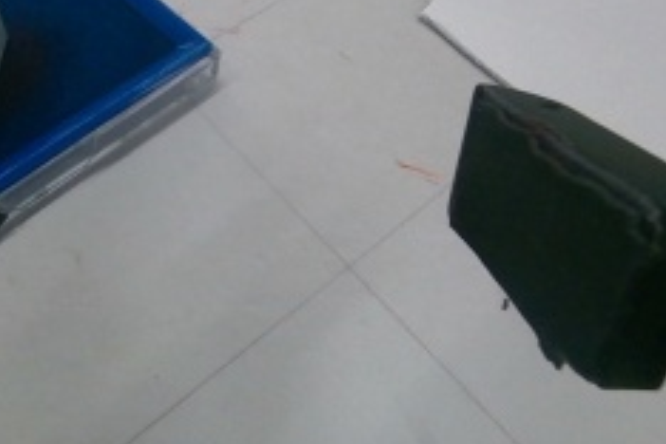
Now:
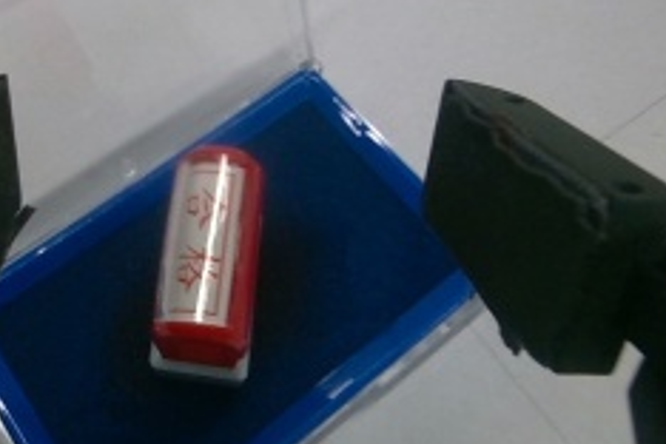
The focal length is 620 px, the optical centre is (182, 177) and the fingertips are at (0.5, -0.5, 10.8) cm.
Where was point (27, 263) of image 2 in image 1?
out of view
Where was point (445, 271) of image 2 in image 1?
[163, 52]
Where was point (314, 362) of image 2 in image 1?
[42, 122]
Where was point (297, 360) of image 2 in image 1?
[27, 121]
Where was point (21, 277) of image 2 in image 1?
out of view
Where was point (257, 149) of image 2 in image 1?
out of view
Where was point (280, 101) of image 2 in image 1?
out of view
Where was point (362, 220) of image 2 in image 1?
[99, 23]
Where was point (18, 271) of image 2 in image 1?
out of view
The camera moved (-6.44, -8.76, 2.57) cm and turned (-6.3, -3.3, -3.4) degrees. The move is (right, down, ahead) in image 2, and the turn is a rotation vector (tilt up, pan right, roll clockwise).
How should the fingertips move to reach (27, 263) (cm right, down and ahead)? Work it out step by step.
Same point in image 1: out of view, so can't triangulate
Depth by eye ≈ 17.0 cm
Right of the camera = (x - centre x) × depth / focal length = (27 - 182) × 17.0 / 620 = -4.2 cm
Down from the camera = (y - centre y) × depth / focal length = (263 - 177) × 17.0 / 620 = 2.4 cm
From the fingertips = (right, down, depth) - fingertips = (-4.2, 2.4, 17.0) - (0.5, -0.5, 10.8) = (-4.7, 2.9, 6.2) cm
Is that point where the fingertips would close? no
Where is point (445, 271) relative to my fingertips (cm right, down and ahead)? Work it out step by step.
Same point in image 1: (163, 52)
Lens distortion: small
Without the rotation = (163, 52) rotated by (6.3, 3.3, 3.4) degrees = (208, -21)
Shift in y = -21 - 271 = -292 px
Pixels from centre = -21 - 177 = -198 px
Depth = (focal length × move down - pixels from centre × move ahead) / shift = (620 × (-8.76) - (-198) × 2.57) / (-292) = (-5431.2 - (-508.86)) / (-292) = -4922.34 / (-292) = 16.9 cm
Right of the camera = (x - centre x) × depth / focal length = (445 - 182) × 16.9 / 620 = 7.2 cm
Down from the camera = (y - centre y) × depth / focal length = (271 - 177) × 16.9 / 620 = 2.6 cm
From the fingertips = (right, down, depth) - fingertips = (7.2, 2.6, 16.9) - (0.5, -0.5, 10.8) = (6.7, 3.1, 6.1) cm
Is that point where the fingertips would close? no
